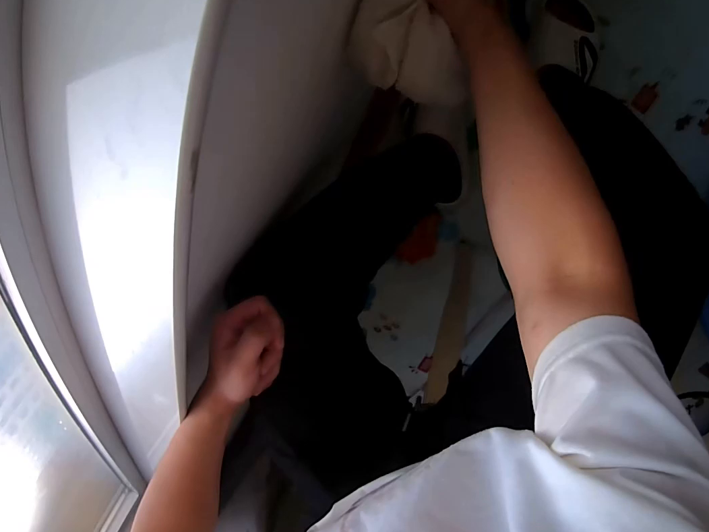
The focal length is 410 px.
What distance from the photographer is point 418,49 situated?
31.9 cm

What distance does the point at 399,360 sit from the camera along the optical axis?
1.086 metres

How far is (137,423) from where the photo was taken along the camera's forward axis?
59.8 cm

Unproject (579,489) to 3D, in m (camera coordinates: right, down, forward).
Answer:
(0.101, 0.101, 0.146)

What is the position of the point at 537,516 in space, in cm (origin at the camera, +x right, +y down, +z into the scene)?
(8.5, 11.8, 15.4)

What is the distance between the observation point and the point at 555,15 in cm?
49.5

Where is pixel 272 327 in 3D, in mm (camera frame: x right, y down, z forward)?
(-70, 51, 344)

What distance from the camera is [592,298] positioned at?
216mm

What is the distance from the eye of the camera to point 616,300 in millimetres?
211

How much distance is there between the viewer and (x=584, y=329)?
201mm

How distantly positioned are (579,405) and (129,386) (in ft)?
1.892

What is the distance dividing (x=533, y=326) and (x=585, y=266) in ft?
0.167

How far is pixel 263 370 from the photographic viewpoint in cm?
35.6

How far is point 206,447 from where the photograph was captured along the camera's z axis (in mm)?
339

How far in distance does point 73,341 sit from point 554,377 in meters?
0.411
